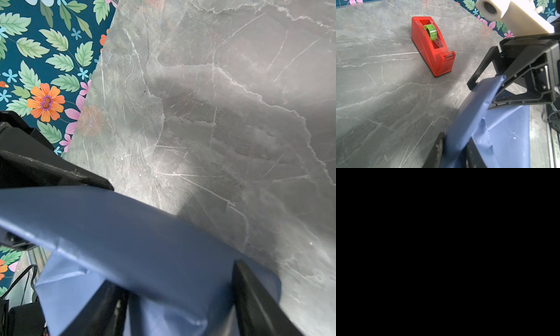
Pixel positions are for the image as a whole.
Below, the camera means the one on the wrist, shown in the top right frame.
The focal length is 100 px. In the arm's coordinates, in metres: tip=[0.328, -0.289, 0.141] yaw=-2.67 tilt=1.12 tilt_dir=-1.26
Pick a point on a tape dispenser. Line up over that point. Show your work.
Tape dispenser: pixel (426, 53)
Where the gripper would land: (454, 137)
Error right in the image: about -0.049 m
Error up in the image: about 0.198 m
Image right, in the arm's axes = (cos(yaw), sin(yaw)) = (cos(-2.67), sin(-2.67)) = (-0.891, -0.454)
Image up, in the arm's axes = (-sin(yaw), cos(yaw)) = (0.454, -0.891)
Move = error right * image right + error up * image up = -0.049 * (-0.891, -0.454) + 0.198 * (0.454, -0.891) = (0.134, -0.154) m
New position = tip + move = (0.328, -0.289) + (0.134, -0.154) = (0.462, -0.443) m
Distance to move = sqrt(0.134^2 + (-0.154)^2) = 0.204 m
Already lined up (within 0.02 m)? 0.204 >= 0.02, so no
